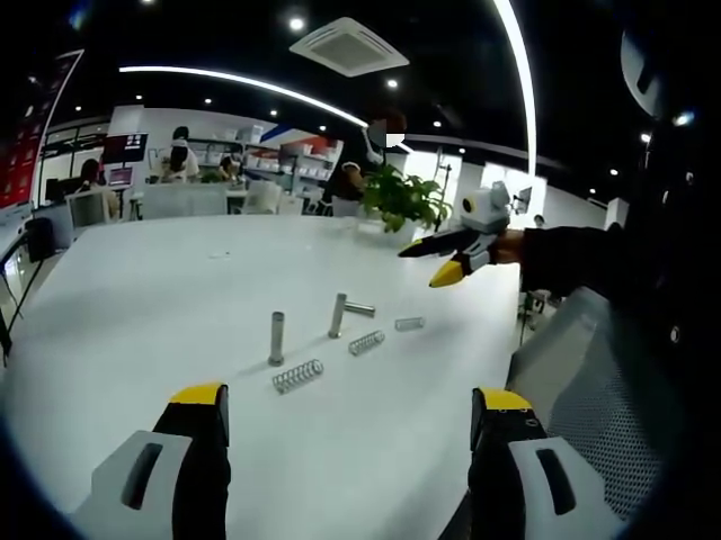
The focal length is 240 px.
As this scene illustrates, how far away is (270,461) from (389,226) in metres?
0.859

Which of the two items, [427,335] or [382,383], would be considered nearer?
[382,383]

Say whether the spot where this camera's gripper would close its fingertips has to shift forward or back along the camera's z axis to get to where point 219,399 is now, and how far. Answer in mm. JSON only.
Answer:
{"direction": "back", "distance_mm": 38}

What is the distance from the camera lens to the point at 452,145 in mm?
4472

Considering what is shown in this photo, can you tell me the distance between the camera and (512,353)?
1.075ft

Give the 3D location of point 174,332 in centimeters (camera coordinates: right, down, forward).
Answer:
(-22.1, 6.4, 22.2)

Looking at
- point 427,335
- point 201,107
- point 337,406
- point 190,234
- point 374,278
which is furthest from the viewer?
point 201,107

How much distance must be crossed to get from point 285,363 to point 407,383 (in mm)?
133

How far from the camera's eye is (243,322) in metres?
0.284

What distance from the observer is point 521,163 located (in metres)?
3.695

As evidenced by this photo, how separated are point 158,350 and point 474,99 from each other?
13.785ft

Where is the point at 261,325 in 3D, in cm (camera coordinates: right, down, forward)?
(-12.3, 5.9, 28.8)

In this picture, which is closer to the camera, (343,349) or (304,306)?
(343,349)

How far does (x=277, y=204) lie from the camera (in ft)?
9.545

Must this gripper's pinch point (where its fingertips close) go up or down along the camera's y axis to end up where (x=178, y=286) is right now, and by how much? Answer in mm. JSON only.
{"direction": "up", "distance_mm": 47}

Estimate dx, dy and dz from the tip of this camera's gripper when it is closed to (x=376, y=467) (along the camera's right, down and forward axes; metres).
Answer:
(0.012, 0.084, 0.024)

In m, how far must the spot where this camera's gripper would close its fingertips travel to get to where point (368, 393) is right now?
0.116

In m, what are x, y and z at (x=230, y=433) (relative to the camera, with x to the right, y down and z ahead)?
(-0.098, 0.119, 0.137)

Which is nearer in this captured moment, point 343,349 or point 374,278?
point 343,349

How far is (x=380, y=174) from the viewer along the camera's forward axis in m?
0.874

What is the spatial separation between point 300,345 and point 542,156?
16.676 feet

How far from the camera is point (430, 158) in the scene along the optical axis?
490.1 centimetres

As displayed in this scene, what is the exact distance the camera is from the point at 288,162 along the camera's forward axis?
12.619 feet

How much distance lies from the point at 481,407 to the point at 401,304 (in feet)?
1.180

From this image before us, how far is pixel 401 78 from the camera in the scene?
261.6 centimetres

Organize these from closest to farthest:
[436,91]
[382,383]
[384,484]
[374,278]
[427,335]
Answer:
[384,484]
[382,383]
[427,335]
[374,278]
[436,91]

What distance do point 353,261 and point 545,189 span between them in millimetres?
5051
